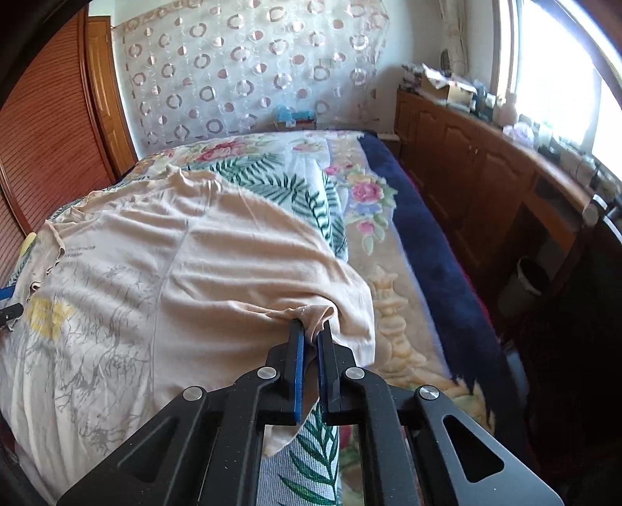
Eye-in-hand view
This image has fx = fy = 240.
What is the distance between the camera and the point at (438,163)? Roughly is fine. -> 1200 mm
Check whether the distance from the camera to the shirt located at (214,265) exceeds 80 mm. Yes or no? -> yes
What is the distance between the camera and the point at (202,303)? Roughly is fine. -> 167 mm
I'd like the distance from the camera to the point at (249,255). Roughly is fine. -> 203 mm
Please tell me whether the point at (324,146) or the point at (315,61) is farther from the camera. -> the point at (315,61)
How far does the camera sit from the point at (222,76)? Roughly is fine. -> 1359 mm
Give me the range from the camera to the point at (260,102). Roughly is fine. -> 1575 mm
